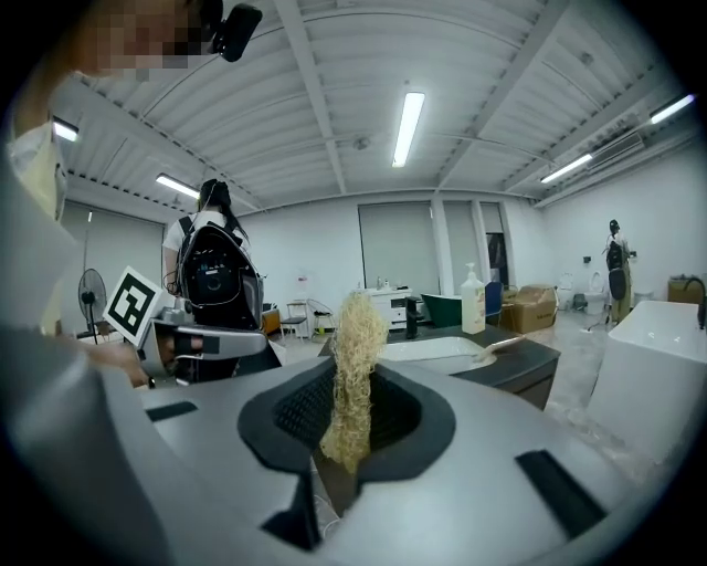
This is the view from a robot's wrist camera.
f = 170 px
I'd like the distance from the camera to the fuzzy yellow scrubber at pixel (356, 364). Reply in plain English. -> Approximately 9 cm.
How much distance lies between the fuzzy yellow scrubber at pixel (356, 364) and the point at (367, 212), point to point? Reply in plain English. -> approx 369 cm
Okay, the point at (359, 153) versus the point at (260, 197): which one's closer to the camera? Reply in plain English. -> That's the point at (359, 153).
